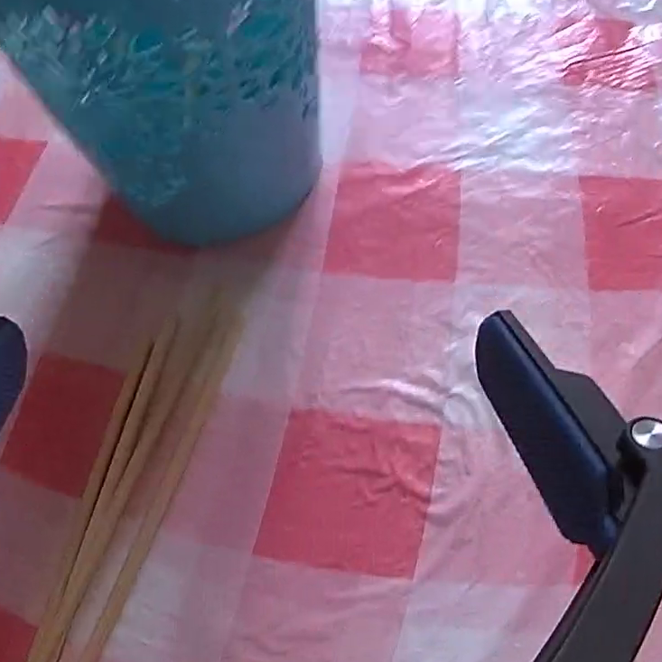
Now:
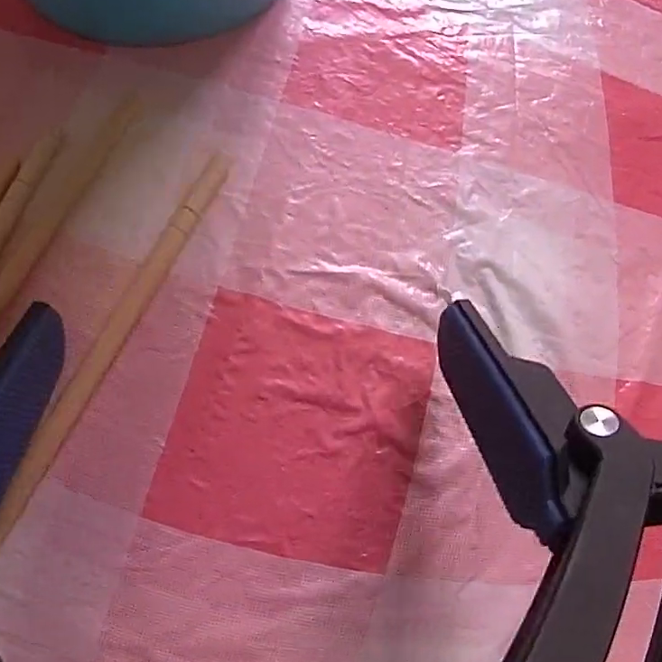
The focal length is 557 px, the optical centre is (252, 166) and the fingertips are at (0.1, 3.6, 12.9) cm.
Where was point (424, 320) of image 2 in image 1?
[431, 410]
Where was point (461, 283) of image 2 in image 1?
[457, 379]
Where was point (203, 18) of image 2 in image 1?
[259, 218]
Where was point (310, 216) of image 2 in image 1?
[347, 352]
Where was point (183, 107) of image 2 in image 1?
[255, 287]
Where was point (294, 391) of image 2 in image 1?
[345, 467]
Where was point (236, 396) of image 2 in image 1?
[307, 474]
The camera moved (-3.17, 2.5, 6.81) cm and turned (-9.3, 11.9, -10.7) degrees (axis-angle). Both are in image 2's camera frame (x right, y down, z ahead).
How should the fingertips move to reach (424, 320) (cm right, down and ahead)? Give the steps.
Match in image 1: (431, 410)
Lens distortion: significant, but it mostly cancels in the depth
Without the rotation = (431, 410) rotated by (9.3, -11.9, 10.7) degrees = (268, 318)
Disparity in x = 268 - 424 = -156 px
Pixels from centre = 268 - 252 = 16 px
Depth = (focal length * move right - pixels from centre * move ahead) / disparity = (557 * (-3.17) - 16 * 6.81) / (-156) = (-1765.69 - 108.96) / (-156) = -1874.65 / (-156) = 12.0 cm
Right of the camera ~ 4.0 cm
Down from the camera ~ 3.5 cm
Offset = (right, down, depth) - fingertips = (4.0, 3.5, 12.0) - (0.1, 3.6, 12.9) = (3.9, -0.1, -0.9) cm
Between the fingers? maybe
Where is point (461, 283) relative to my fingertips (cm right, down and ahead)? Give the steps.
Match in image 1: (457, 379)
Lens distortion: significant, but it mostly cancels in the depth
Without the rotation = (457, 379) rotated by (9.3, -11.9, 10.7) degrees = (297, 294)
Disparity in x = 297 - 461 = -164 px
Pixels from centre = 297 - 252 = 45 px
Depth = (focal length * move right - pixels from centre * move ahead) / disparity = (557 * (-3.17) - 45 * 6.81) / (-164) = (-1765.69 - 306.45) / (-164) = -2072.14 / (-164) = 12.6 cm
Right of the camera ~ 5.1 cm
Down from the camera ~ 2.8 cm
Offset = (right, down, depth) - fingertips = (5.1, 2.8, 12.6) - (0.1, 3.6, 12.9) = (5.0, -0.8, -0.3) cm
Between the fingers? maybe
